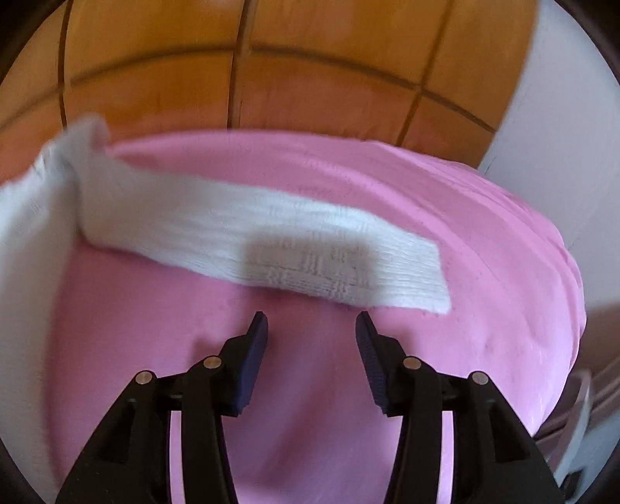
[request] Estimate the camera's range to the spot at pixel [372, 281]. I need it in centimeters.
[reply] 19.2
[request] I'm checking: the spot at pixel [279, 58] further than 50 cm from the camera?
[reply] No.
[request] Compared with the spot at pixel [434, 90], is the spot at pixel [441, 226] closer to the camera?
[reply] Yes.
